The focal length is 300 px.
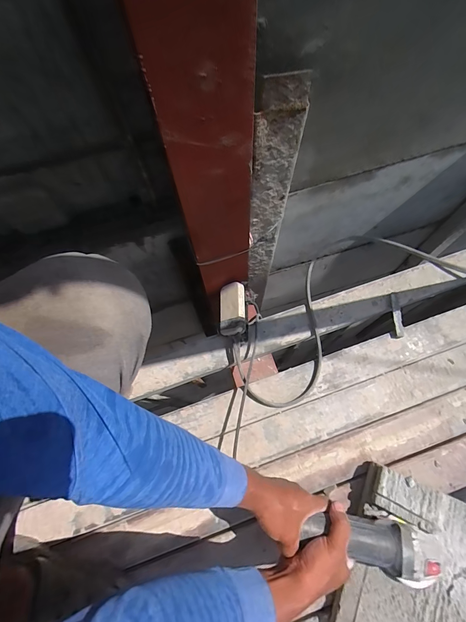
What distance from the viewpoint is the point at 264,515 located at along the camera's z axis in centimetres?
41.4

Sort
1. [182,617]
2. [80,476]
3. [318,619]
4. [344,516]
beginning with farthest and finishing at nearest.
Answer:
[318,619] → [344,516] → [182,617] → [80,476]

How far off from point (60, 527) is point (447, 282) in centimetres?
97.1

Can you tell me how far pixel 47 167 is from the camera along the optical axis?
48.3 centimetres

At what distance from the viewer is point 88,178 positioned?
0.545 meters

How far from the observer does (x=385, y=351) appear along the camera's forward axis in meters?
0.651

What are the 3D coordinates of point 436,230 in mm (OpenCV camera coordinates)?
(689, -271, 1013)

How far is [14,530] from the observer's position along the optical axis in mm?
561

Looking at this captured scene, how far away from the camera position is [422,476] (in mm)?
573

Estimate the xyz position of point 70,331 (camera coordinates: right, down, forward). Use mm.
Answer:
(-142, 18, 263)

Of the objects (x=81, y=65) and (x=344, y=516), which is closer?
(x=81, y=65)

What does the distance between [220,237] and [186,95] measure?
0.244m

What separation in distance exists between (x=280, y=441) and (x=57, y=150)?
0.657 meters

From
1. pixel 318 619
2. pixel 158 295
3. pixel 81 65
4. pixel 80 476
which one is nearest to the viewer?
pixel 80 476

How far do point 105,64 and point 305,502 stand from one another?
663 mm

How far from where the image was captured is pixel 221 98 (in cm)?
29.9

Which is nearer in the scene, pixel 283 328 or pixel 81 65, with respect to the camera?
pixel 81 65

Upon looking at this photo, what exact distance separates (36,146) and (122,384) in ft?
1.415

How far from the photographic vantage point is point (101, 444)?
276 mm

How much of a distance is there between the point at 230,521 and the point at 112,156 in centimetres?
68.1

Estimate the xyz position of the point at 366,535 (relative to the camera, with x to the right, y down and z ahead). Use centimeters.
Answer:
(20.2, 33.9, 45.3)

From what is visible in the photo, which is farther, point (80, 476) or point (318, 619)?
point (318, 619)

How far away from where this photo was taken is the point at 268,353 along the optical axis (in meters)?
0.709
